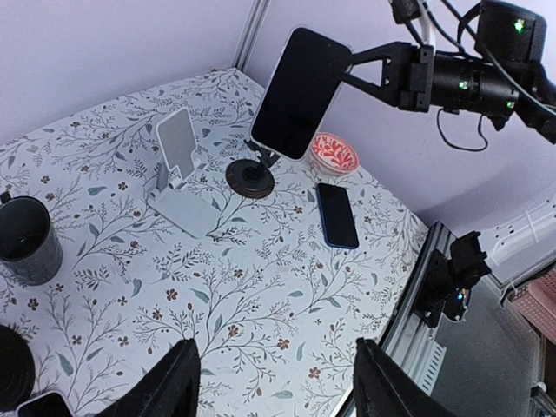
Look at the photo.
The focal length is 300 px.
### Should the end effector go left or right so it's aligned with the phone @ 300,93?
right

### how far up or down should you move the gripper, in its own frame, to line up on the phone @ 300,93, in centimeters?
up: 6.4 cm

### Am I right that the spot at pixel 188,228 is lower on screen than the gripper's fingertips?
nope

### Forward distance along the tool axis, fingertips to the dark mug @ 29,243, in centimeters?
19.7 cm

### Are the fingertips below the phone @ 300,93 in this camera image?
yep

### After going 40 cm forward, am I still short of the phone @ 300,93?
nope

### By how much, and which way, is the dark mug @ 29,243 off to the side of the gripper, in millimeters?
left: 346 mm

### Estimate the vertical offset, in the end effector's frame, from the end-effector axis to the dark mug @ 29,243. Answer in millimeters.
down: 98 mm

